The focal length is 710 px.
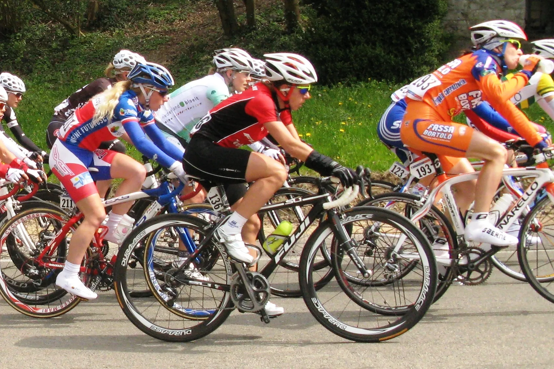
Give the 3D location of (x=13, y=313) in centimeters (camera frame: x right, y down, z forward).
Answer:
(-201, 98, 542)

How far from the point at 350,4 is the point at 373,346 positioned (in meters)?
11.6

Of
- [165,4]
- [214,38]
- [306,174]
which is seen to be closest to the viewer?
[306,174]

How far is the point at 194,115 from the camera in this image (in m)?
6.48

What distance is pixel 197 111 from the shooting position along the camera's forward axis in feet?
21.2

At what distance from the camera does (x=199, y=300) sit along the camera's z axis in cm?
484

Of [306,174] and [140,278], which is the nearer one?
[140,278]

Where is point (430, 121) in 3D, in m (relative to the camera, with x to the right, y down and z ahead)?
(1.14, -0.47, 5.30)

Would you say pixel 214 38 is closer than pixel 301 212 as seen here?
No

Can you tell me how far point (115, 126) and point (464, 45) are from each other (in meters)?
14.2

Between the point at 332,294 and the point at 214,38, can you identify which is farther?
the point at 214,38

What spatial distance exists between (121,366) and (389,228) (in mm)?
1879

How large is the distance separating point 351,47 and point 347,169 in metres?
11.0

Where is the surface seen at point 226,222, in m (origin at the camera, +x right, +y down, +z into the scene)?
(-0.33, 0.25, 4.58)

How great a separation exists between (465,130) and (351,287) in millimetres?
1417

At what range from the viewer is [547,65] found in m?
5.50

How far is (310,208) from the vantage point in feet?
15.9

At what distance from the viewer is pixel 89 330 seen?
500 cm

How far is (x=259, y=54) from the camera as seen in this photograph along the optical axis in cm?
1766

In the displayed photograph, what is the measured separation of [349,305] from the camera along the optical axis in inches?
206

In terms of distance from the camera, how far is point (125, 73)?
6652 mm

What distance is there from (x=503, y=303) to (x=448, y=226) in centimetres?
79

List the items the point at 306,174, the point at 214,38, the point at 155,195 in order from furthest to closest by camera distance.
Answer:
the point at 214,38 → the point at 306,174 → the point at 155,195
